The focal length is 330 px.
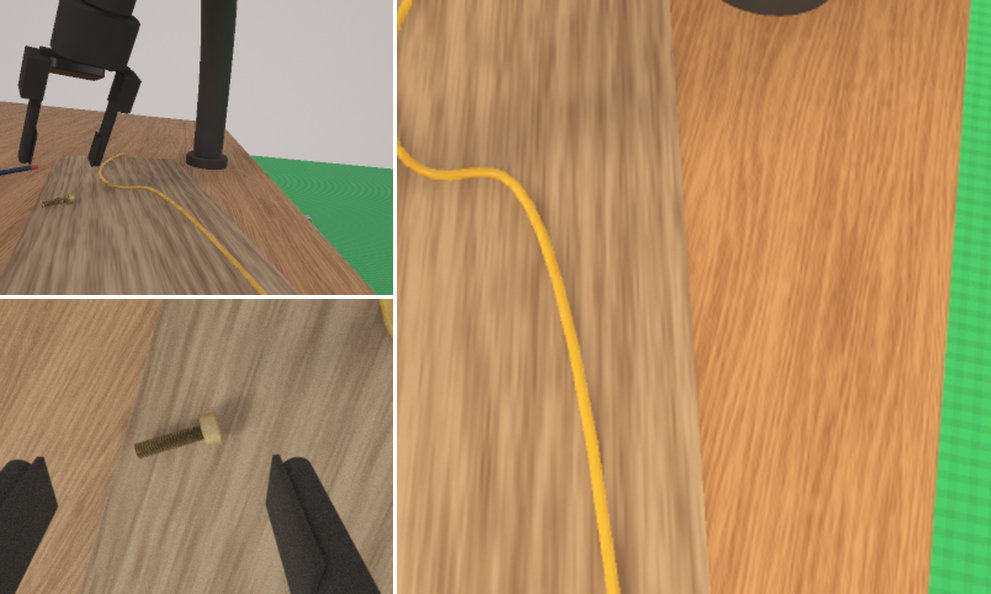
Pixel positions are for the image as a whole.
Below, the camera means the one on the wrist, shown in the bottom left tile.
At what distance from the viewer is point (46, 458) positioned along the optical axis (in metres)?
0.170

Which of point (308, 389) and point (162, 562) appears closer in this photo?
point (308, 389)

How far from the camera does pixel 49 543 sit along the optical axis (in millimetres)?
178

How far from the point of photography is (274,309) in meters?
0.148

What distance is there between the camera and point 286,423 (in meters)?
0.155

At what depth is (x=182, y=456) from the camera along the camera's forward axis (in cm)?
16.2

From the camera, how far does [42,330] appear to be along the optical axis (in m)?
0.160

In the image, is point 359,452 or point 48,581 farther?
point 48,581

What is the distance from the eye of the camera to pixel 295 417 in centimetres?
15.4

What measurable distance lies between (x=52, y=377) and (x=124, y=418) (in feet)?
0.134

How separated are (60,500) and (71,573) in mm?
41

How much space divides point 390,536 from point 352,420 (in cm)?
6.0

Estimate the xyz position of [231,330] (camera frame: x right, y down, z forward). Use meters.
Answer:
(0.016, -0.053, 0.151)

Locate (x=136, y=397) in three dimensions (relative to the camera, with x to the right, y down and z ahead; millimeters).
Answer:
(-29, -23, 159)

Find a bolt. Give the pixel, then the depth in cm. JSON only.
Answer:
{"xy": [182, 437], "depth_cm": 15.0}

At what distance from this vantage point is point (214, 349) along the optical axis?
15.3 cm

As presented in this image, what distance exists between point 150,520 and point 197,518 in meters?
0.024
